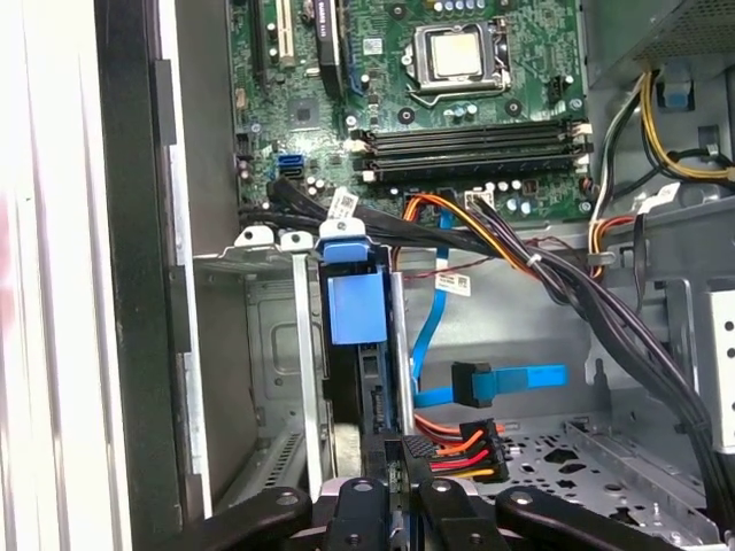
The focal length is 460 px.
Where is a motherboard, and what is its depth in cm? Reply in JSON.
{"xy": [388, 100], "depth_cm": 31.8}
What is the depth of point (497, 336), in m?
0.33
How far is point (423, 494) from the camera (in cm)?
10.9
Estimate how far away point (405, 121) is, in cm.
31.7
